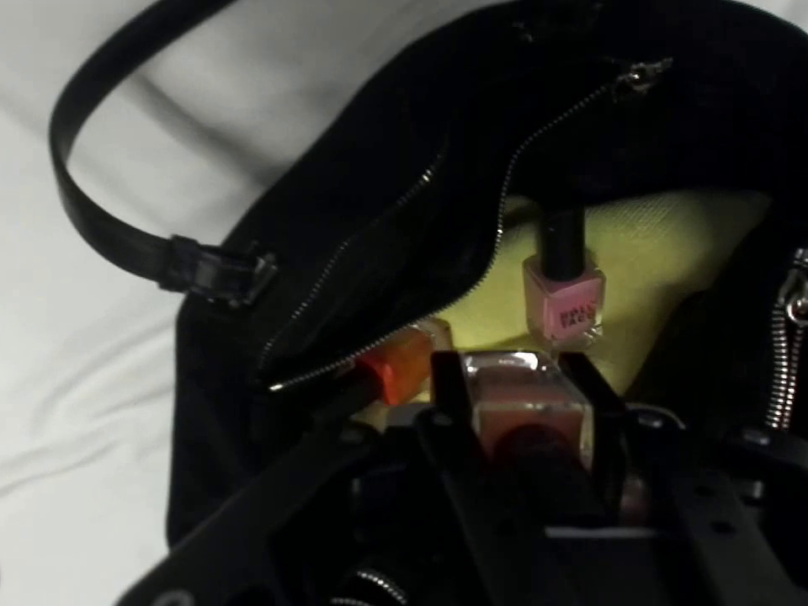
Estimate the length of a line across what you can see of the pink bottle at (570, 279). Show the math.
Real span ≈ 3.3 cm
Edges: (524, 282), (605, 278)
Apparent span = √((605 − 524)² + (282 − 278)²) = 81 px
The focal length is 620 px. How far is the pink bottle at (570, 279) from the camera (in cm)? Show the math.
Distance from the camera = focal length × real span ÷ apparent span = 620 × 3.3 ÷ 81 = 25.3 cm
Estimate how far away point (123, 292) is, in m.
0.316
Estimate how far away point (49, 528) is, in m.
0.399
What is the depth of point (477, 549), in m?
0.083
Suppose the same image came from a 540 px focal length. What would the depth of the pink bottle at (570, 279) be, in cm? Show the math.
Distance from the camera = focal length × real span ÷ apparent span = 540 × 3.3 ÷ 81 = 22.0 cm
